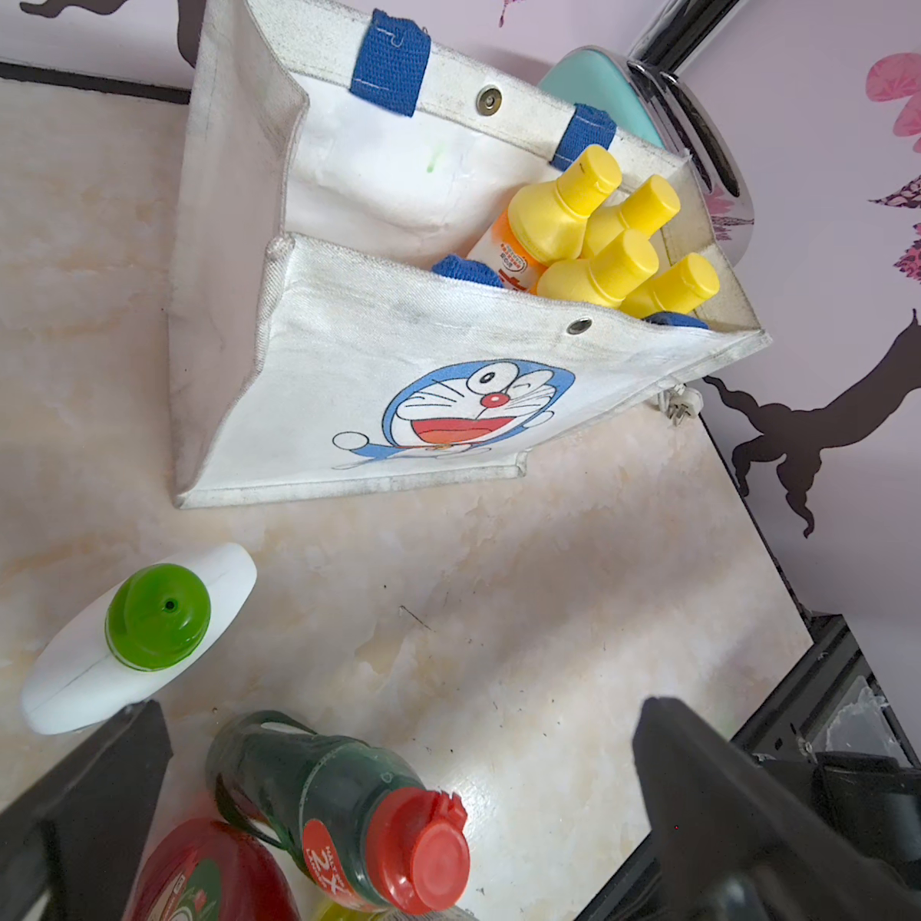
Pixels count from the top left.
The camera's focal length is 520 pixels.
[request] On which side should I place a label so it sits over the yellow-green bottle at <649, 206>, left or right?
Options: right | left
[reply] right
[request] Measuring x from the photo's centre, increasing to the right, is the yellow-green bottle at <649, 206>'s horizontal error negative or positive?
Options: positive | negative
[reply] positive
[request] In the camera image, is it false that the white bottle at <133, 641> isn't on the smooth yellow cap at <588, 180>'s right?
Options: no | yes
[reply] no
[request] If the arm picks up the smooth yellow cap at <588, 180> and sets it down on the white bottle at <133, 641>, is its sideways motion in the image leftward?
Options: yes | no
[reply] yes
[request] If the camera faces along -z, as in OpenGL, which would have the larger z coordinate, the white bottle at <133, 641> or the smooth yellow cap at <588, 180>?
Options: the white bottle | the smooth yellow cap
[reply] the white bottle
[request] Suppose the white bottle at <133, 641> and the smooth yellow cap at <588, 180> were aligned directly in front of the lens, one behind the other. Which would be hidden, the smooth yellow cap at <588, 180> or the white bottle at <133, 641>?
Options: the smooth yellow cap | the white bottle
[reply] the smooth yellow cap
